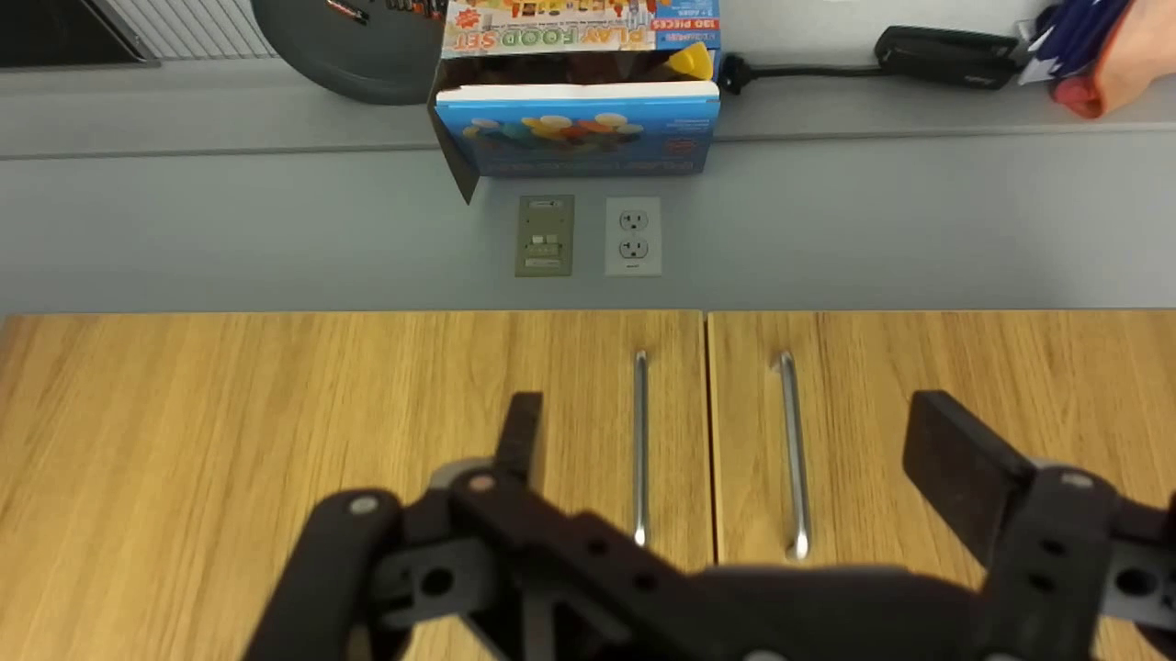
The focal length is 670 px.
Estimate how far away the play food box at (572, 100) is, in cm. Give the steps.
Actual size ≈ 28.5 cm
Edges: (431, 100), (718, 100)
Apparent size = 718 - 431 = 287 px
Distance = focal length · actual size / apparent size = 670 · 28.5 / 287 = 66.5 cm
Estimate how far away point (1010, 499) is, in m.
0.122
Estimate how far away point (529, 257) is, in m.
0.851
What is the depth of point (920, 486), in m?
0.154
